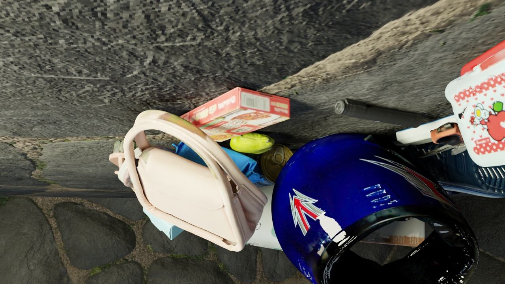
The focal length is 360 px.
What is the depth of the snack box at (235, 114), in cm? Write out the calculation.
Opposite edges: (197, 127), (287, 97)
Actual size ~ 11.8 cm
Size in pixels = sqrt((287 - 197)**2 + (127 - 97)**2) = 95 px
Distance from the camera = focal length * actual size / size in pixels = 360 * 11.8 / 95 = 44.7 cm
